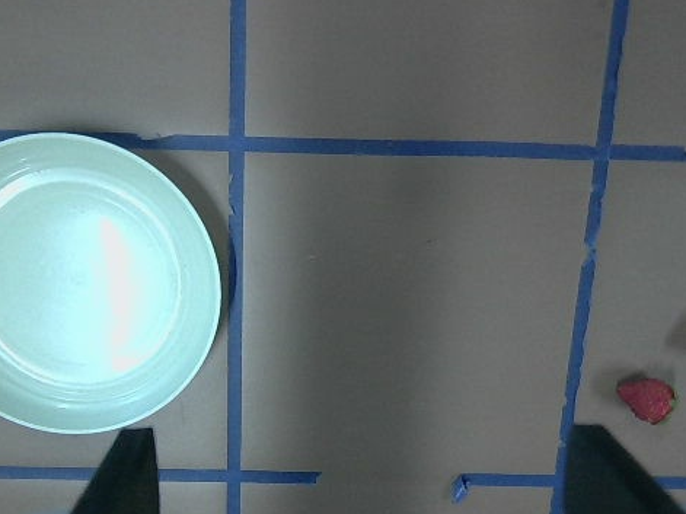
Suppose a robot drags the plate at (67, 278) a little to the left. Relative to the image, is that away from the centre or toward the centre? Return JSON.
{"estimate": "away from the centre"}
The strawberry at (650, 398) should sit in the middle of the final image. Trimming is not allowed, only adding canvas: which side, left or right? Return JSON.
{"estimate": "right"}
